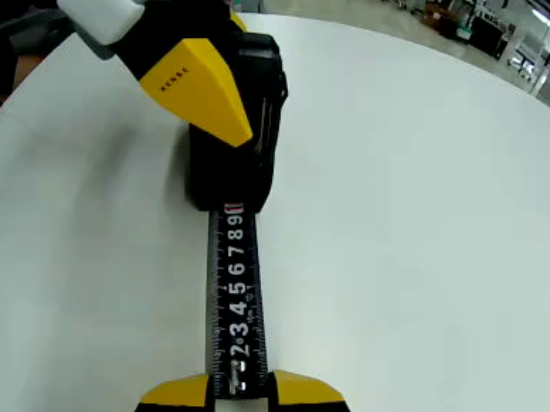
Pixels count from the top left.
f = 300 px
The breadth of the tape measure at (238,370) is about 0.024 meters.
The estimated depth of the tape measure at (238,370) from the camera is 0.113 meters.
